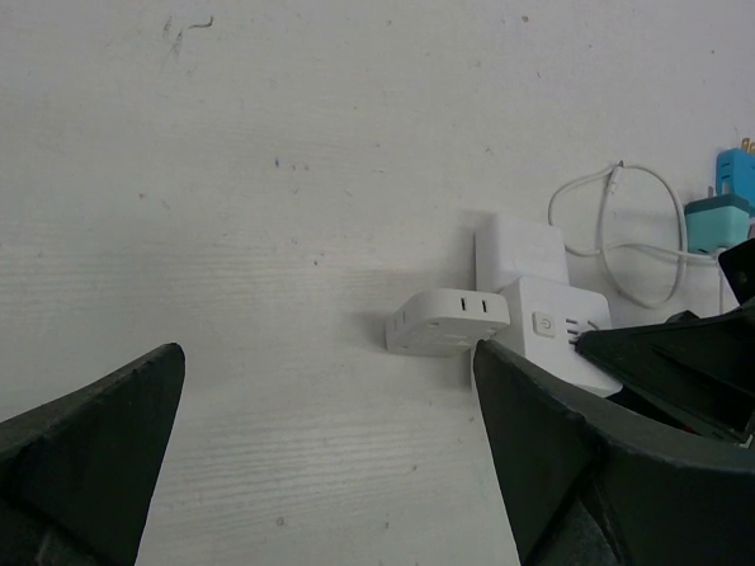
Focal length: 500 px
[request] Does a tool sliding straight from the teal charger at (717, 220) to the white square adapter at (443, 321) move toward the image's right edge?
Options: yes | no
[reply] no
[request] In the picture, is moving to the teal charger from the centre a move towards or away from the right edge?
Options: away from | towards
[reply] towards
[request] Suppose the teal charger and the white square adapter were shifted, keeping their distances from the camera, so it looked straight through both. Which would be in front, the white square adapter or the teal charger?
Options: the teal charger | the white square adapter
[reply] the white square adapter
[request] If the items were numbered upward starting from the bottom of the picture, which of the white square adapter or the teal charger gets the larger number?
Options: the teal charger | the white square adapter
[reply] the teal charger
[request] Sweeping left in the camera image, does the gripper travel away from or toward the white square adapter?
Options: toward | away from
[reply] away from
[request] Zoomed in at the bottom of this image and scrolling up, which of the white square adapter or the teal charger comes into view first?
Options: the white square adapter | the teal charger
[reply] the white square adapter
